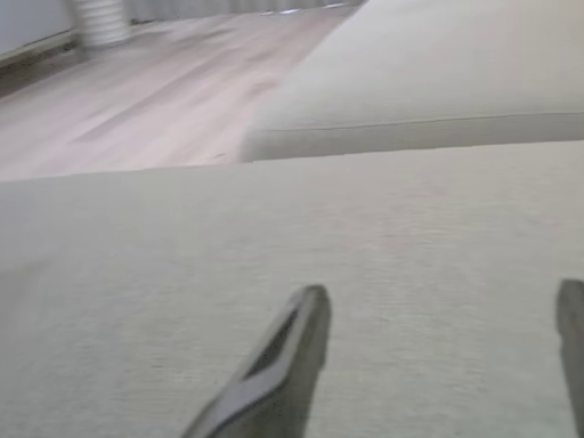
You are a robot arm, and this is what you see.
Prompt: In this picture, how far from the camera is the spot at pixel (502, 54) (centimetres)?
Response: Approx. 69.4 centimetres.

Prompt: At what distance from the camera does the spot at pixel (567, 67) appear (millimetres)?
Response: Approx. 634 millimetres.

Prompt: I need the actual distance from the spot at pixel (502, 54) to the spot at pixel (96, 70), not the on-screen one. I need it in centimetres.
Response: Approx. 268.0 centimetres.

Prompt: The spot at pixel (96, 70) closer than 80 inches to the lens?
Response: No.

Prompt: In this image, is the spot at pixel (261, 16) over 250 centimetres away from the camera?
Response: Yes.

